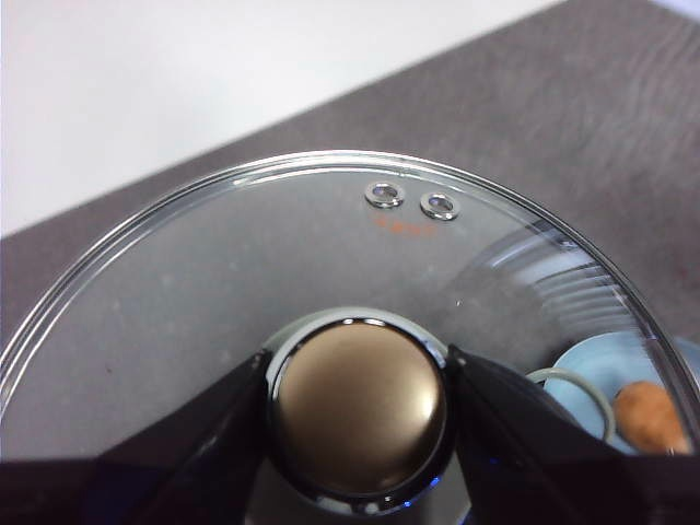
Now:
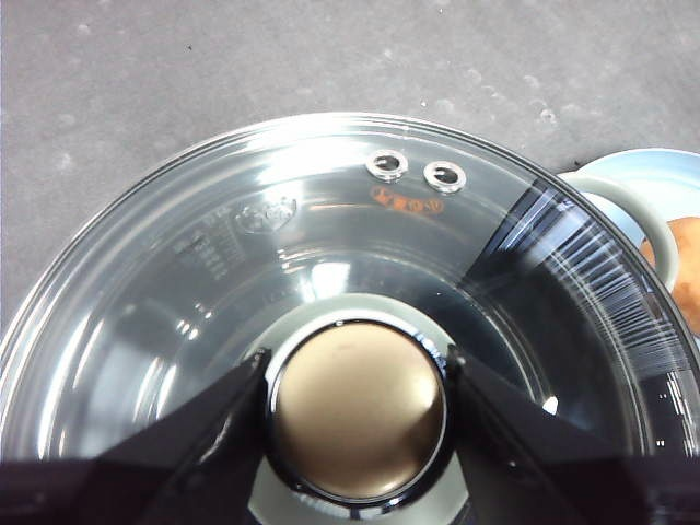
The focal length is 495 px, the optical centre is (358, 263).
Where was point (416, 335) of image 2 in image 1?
moved
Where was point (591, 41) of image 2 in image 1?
hidden
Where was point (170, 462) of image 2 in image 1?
on the gripper
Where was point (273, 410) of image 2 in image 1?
moved
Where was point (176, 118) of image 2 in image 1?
hidden
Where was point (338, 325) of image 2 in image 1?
moved
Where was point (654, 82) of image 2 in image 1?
hidden
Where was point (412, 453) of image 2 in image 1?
moved
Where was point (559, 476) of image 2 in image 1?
on the gripper
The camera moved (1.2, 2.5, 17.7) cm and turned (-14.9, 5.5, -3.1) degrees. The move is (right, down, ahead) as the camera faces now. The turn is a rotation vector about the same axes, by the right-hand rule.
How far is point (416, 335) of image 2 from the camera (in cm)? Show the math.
Match in image 1: it moved, so can't triangulate
Estimated depth ≈ 11.9 cm
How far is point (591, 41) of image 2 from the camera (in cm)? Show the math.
Match in image 1: hidden, so can't triangulate
Estimated depth ≈ 40.1 cm
